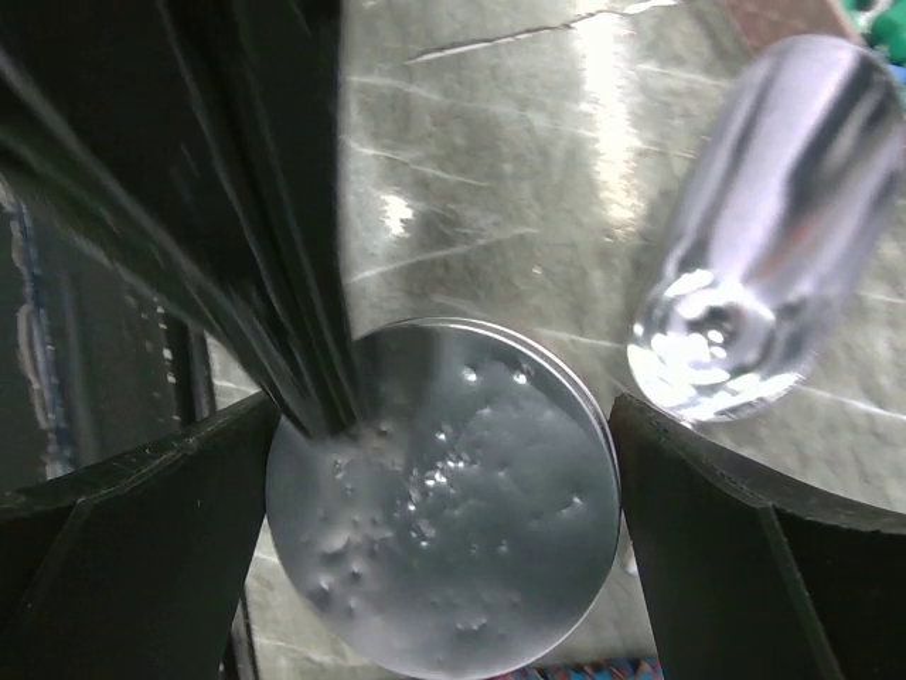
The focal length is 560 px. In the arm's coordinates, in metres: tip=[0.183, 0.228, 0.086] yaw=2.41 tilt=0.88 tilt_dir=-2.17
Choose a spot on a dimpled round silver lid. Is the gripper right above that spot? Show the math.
Dimpled round silver lid: at (445, 531)
Where the gripper would land: (443, 406)
Gap right in the picture ≈ 0.005 m
Gap up in the picture ≈ -0.025 m
Picture right, in the arm's axes = (cos(yaw), sin(yaw)) = (cos(2.41), sin(2.41)) = (-0.744, 0.668)
Picture up, in the arm's axes = (-sin(yaw), cos(yaw)) = (-0.668, -0.744)
Move = gap right × picture right + gap up × picture up = 0.005 × (-0.744, 0.668) + (-0.025) × (-0.668, -0.744) = (0.013, 0.022) m
Goal = tip + move = (0.183, 0.228) + (0.013, 0.022) = (0.196, 0.250) m
Length of the move = √(0.013² + 0.022²) = 0.026 m
Lined up (within 0.02 m)? 0.026 ≥ 0.02, so no
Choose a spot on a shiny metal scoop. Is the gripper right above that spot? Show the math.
Shiny metal scoop: at (784, 208)
Where the gripper would land: (443, 406)
Gap right in the picture ≈ 0.093 m
Gap up in the picture ≈ 0.054 m
Picture right, in the arm's axes = (cos(yaw), sin(yaw)) = (cos(2.41), sin(2.41)) = (-0.744, 0.668)
Picture up, in the arm's axes = (-sin(yaw), cos(yaw)) = (-0.668, -0.744)
Move = gap right × picture right + gap up × picture up = 0.093 × (-0.744, 0.668) + 0.054 × (-0.668, -0.744) = (-0.105, 0.022) m
Goal = tip + move = (0.183, 0.228) + (-0.105, 0.022) = (0.078, 0.250) m
Length of the move = √((-0.105)² + 0.022²) = 0.107 m
Lined up (within 0.02 m)? 0.107 ≥ 0.02, so no
